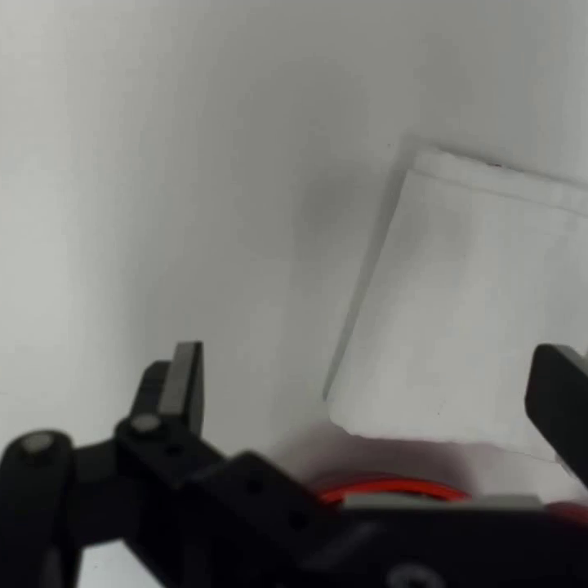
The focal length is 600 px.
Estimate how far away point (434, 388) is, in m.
0.336
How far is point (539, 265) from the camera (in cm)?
32.4
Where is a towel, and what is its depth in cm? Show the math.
Pixel: (527, 260)
Edges: (489, 444), (549, 178)
Apparent size = √((549 − 489)² + (444 − 178)²) = 273 px
True size ≈ 15.2 cm
Depth = focal length × true size ÷ apparent size = 600 × 15.2 ÷ 273 = 33.4 cm
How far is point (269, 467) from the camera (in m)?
0.097
